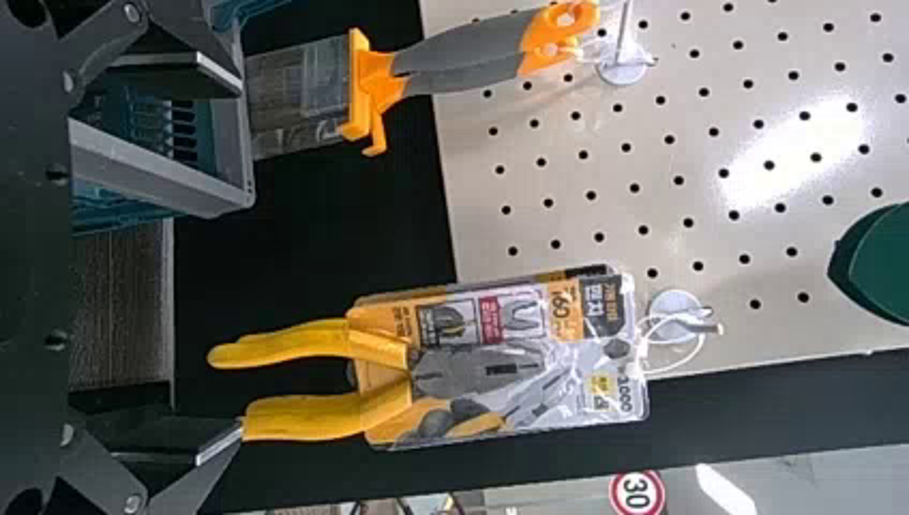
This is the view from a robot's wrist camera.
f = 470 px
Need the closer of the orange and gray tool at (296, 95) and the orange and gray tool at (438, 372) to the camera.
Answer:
orange and gray tool at (438, 372)
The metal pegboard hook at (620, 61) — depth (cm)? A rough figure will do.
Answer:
32
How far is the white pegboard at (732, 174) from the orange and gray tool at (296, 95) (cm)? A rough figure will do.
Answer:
29
